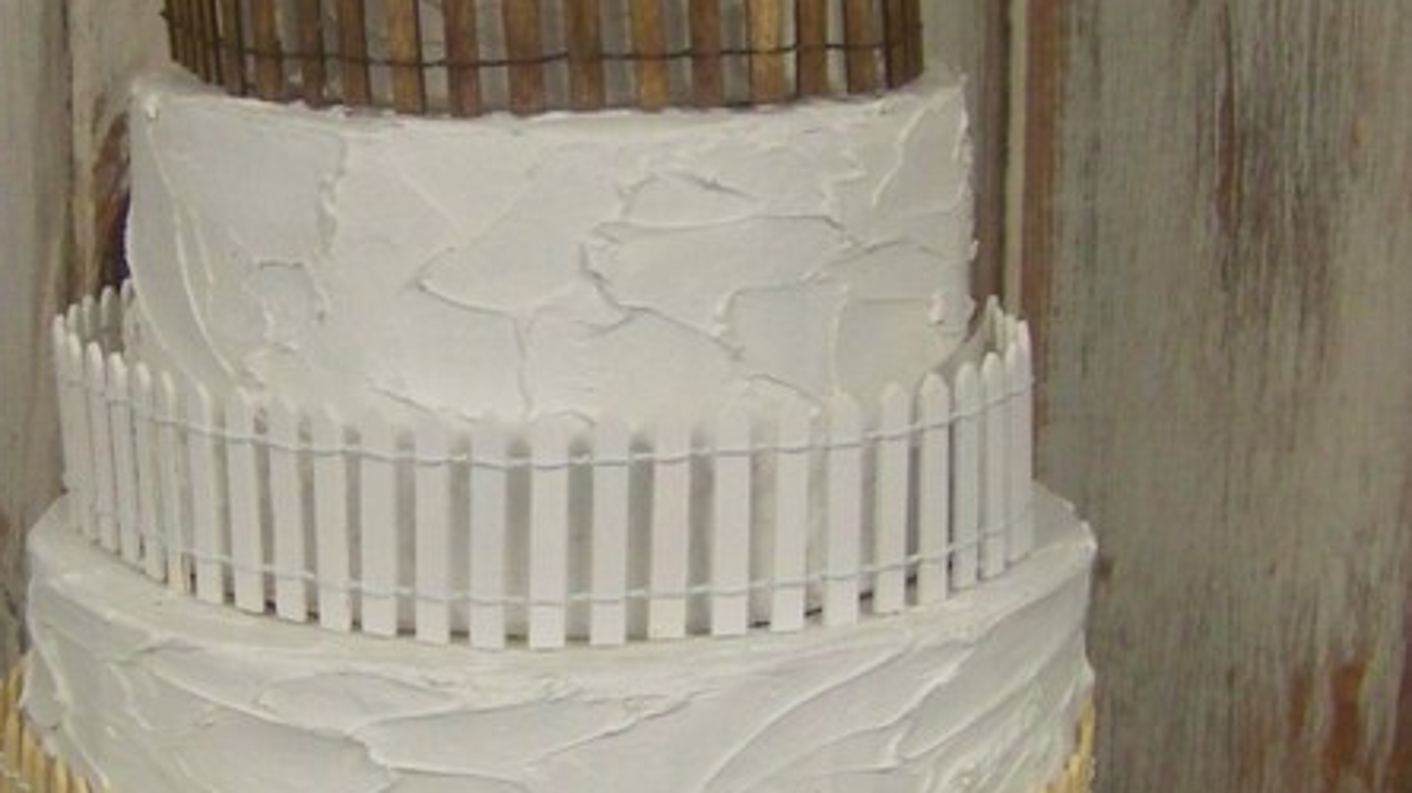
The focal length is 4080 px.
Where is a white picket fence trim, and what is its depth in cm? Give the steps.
Pixel: (550, 502)
Opposite edges: (74, 493), (1026, 512)
Apparent size = sqrt((1026 - 74)^2 + (512 - 493)^2) = 952 px
Real size ≈ 21.9 cm
Depth = focal length * real size / apparent size = 4080 * 21.9 / 952 = 93.9 cm
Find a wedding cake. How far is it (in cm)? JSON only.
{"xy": [556, 382], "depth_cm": 92.5}
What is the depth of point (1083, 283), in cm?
121.0
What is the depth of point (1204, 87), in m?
1.195
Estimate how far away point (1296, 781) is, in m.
1.257
